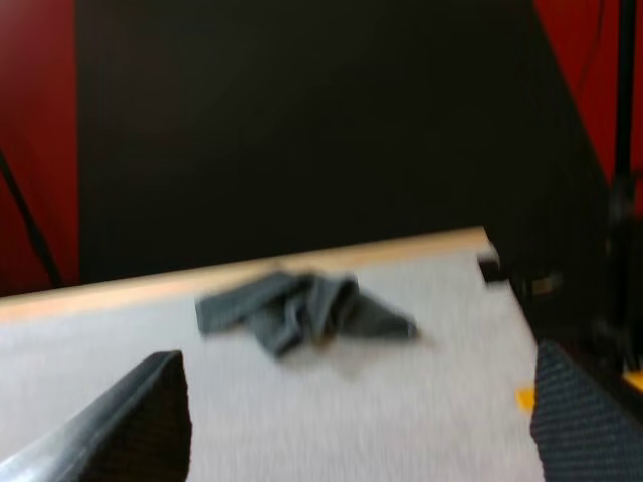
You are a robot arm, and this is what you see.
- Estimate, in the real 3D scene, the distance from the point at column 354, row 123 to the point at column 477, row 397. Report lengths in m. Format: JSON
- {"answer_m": 0.79}
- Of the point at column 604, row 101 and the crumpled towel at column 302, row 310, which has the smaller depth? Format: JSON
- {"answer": "crumpled towel at column 302, row 310"}
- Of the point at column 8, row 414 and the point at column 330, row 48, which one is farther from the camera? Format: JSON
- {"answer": "point at column 330, row 48"}
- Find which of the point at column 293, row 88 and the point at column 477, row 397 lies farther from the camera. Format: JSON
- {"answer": "point at column 293, row 88"}
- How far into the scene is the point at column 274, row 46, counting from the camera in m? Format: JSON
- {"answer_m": 1.20}
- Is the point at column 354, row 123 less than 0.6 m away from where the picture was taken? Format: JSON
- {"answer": false}
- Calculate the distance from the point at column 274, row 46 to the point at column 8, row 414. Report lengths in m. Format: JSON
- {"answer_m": 0.81}
